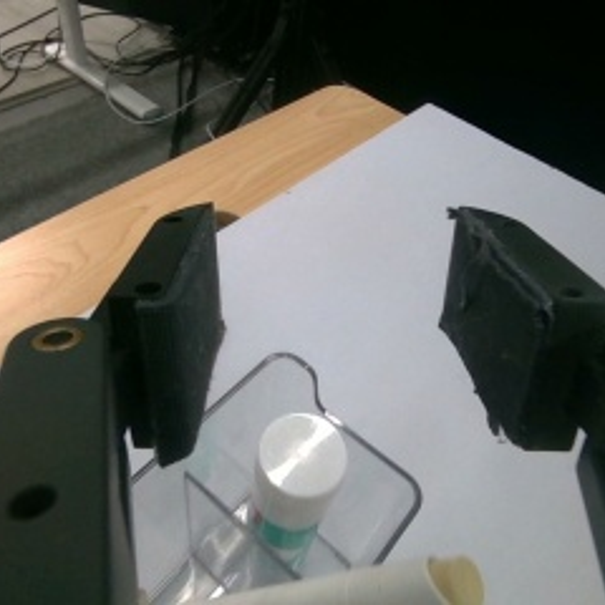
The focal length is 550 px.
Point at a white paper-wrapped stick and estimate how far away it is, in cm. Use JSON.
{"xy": [432, 581], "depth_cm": 11.2}
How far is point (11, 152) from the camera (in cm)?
137.6
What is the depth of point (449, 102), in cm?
121.3
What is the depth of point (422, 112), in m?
0.48
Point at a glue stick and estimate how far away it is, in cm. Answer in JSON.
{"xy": [298, 472], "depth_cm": 15.1}
